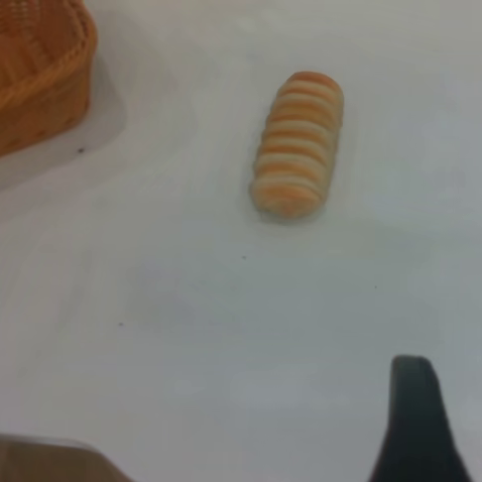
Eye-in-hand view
what is distance between the bread at [295, 156] and the basket at [42, 40]
A rough figure will do. Write numbers in words.
twenty-eight centimetres
How wide is the bread where the fingers would close on it? A rough figure will do. Write numbers in words.
six centimetres
Range to the basket? A rough figure will do. Write numbers in words.
fifty-seven centimetres
